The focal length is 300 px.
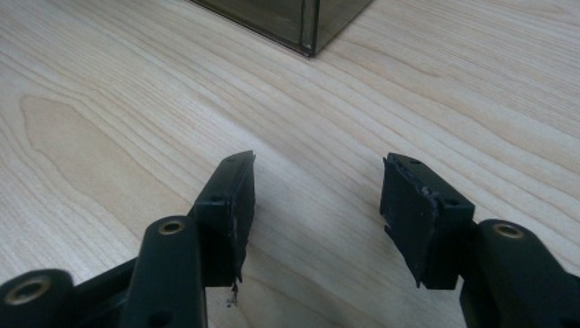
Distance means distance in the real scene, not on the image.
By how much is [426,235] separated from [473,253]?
10 mm

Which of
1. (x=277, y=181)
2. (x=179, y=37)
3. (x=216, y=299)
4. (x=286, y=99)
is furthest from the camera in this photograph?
(x=179, y=37)

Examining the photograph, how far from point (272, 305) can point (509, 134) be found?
121mm

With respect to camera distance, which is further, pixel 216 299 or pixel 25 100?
pixel 25 100

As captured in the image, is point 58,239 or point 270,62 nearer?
point 58,239

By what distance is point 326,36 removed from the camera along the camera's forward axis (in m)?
0.148

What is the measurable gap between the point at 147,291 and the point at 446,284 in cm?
6.7

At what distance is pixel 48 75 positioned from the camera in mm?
144

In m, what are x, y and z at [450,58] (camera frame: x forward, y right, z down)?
(0.151, 0.083, -0.054)

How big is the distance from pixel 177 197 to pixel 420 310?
0.092 metres

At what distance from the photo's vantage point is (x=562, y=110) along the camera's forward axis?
0.134 m

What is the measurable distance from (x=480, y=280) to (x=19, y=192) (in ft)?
0.499

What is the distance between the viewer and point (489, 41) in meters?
0.158

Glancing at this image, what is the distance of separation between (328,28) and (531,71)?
0.103 meters

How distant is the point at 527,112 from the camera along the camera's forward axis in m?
0.134

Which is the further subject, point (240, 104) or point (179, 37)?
point (179, 37)

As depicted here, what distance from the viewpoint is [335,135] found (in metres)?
0.126

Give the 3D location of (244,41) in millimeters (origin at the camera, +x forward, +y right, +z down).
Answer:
(156, -24, -64)

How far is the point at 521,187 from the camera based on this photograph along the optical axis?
11.5 cm

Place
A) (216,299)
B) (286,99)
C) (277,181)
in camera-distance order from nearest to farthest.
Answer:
(216,299)
(277,181)
(286,99)

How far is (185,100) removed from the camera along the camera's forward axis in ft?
0.445

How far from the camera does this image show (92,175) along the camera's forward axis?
0.116 meters

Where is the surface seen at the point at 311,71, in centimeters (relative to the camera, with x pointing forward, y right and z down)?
(14.5, 1.1, -4.5)
